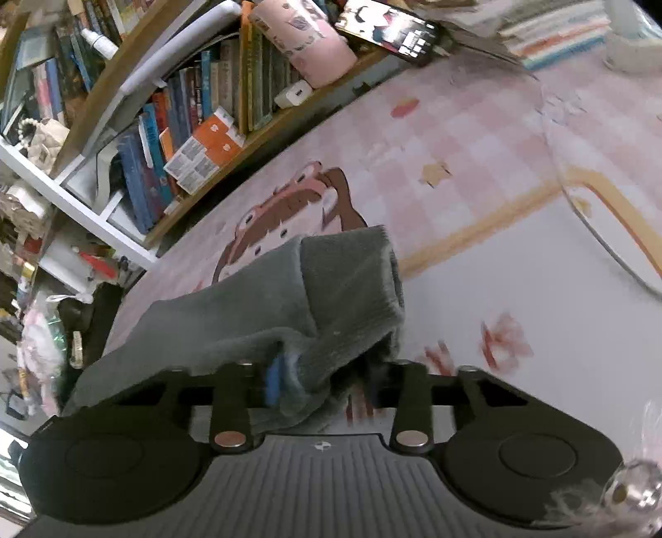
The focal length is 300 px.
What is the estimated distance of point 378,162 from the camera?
269 mm

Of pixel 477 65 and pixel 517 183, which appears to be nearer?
pixel 517 183

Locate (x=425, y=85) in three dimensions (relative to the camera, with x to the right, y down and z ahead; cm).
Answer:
(12.4, -22.4, 30.0)

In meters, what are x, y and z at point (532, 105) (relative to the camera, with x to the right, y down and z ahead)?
(0.173, -0.138, 0.178)

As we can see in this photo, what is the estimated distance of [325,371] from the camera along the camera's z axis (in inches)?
4.85

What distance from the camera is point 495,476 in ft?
0.132

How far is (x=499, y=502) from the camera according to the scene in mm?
34

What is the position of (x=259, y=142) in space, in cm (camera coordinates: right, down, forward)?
(-10.0, -22.1, 47.4)

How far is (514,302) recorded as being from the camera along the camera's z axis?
128 millimetres

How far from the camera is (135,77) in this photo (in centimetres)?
31.9

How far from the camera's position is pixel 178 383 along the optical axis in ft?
0.256

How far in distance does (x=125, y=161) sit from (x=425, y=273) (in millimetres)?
645

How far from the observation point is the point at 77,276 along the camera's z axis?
0.802 metres

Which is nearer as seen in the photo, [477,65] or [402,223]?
[402,223]

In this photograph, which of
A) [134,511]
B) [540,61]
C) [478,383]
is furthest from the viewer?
[540,61]

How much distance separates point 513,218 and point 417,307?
0.078 meters

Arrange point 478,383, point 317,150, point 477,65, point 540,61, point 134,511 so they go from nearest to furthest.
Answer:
point 134,511 → point 478,383 → point 540,61 → point 477,65 → point 317,150

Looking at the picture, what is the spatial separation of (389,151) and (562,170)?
16.4cm

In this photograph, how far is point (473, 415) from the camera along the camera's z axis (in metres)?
0.061

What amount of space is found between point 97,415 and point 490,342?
152mm

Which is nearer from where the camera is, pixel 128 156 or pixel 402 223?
pixel 402 223

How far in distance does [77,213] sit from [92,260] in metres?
0.186
